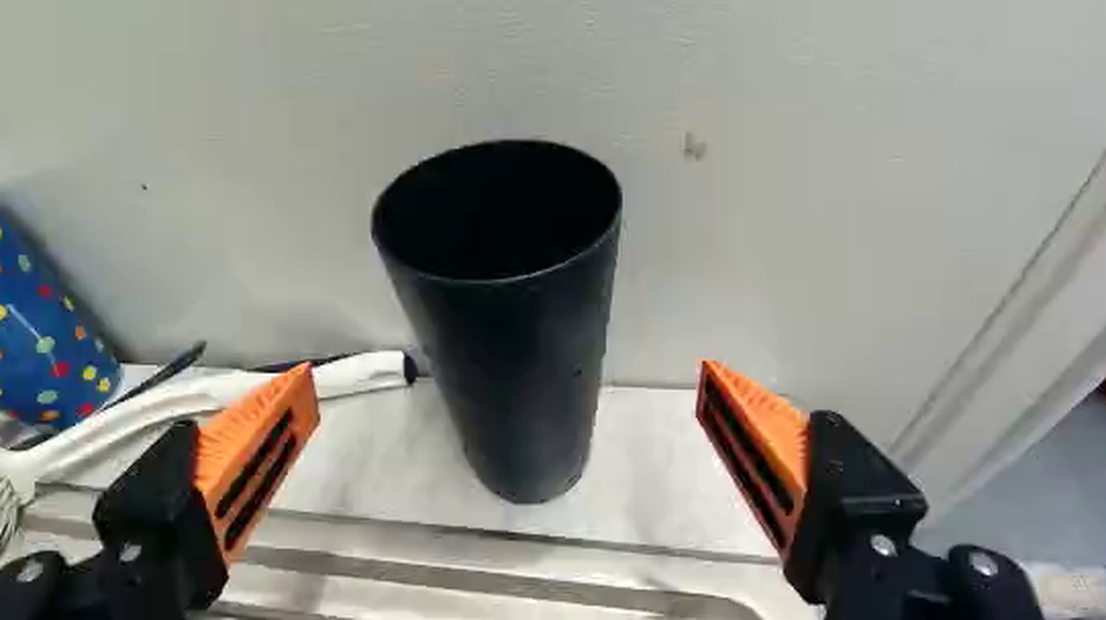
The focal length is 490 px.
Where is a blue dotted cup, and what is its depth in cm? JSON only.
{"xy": [13, 325], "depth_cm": 27.1}
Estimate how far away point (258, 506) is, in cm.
14.2
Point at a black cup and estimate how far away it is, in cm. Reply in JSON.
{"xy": [511, 339], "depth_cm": 15.9}
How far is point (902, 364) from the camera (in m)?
0.264
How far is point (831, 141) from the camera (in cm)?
19.3
